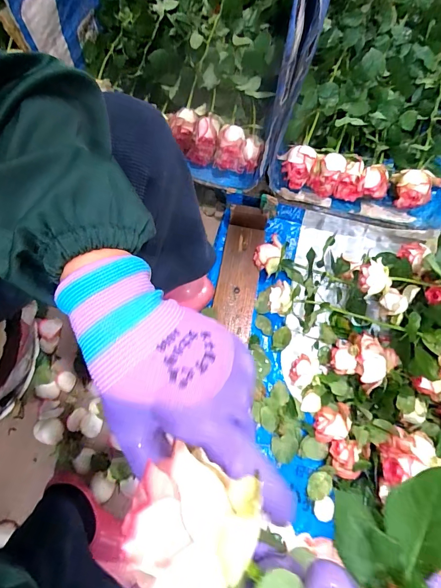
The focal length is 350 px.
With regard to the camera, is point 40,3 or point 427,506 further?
point 40,3

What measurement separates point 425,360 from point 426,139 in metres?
0.426

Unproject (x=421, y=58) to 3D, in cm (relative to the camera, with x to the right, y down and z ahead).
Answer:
(38.7, -45.7, 67.1)

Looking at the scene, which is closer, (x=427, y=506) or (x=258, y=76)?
(x=427, y=506)

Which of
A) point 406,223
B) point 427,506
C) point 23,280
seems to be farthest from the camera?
point 406,223

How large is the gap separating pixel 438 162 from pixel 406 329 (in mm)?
337

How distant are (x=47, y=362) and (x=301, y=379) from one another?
474 millimetres

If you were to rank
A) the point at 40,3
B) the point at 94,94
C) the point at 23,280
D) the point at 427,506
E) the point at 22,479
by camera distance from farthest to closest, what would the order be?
the point at 22,479, the point at 40,3, the point at 94,94, the point at 23,280, the point at 427,506

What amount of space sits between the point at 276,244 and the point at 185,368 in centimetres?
54.6

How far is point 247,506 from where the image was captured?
0.432 feet

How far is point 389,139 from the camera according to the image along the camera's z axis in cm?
71.1

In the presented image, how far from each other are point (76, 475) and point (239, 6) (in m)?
0.917

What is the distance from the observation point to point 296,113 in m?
0.642

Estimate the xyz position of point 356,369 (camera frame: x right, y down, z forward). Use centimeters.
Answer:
(23.5, 12.9, 65.5)

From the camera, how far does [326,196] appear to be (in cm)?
69.8

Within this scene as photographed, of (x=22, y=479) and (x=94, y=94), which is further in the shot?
(x=22, y=479)

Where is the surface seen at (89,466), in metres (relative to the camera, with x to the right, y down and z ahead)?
(-0.229, 0.296, 0.631)

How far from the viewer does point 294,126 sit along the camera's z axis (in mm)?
670

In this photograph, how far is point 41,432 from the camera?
0.637 m

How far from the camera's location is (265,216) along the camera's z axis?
0.693 meters

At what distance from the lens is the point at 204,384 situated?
0.652 feet

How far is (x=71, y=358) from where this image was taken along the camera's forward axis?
2.223 ft

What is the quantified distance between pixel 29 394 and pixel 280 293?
495mm
